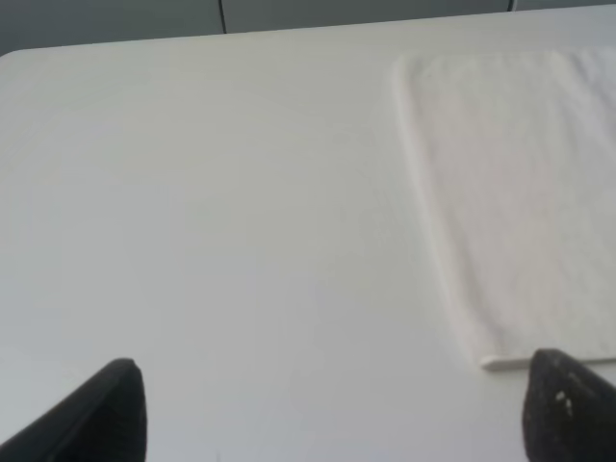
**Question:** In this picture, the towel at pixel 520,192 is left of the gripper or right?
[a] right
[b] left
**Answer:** [a] right

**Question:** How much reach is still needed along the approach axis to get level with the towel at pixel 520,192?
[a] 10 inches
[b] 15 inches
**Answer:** [b] 15 inches

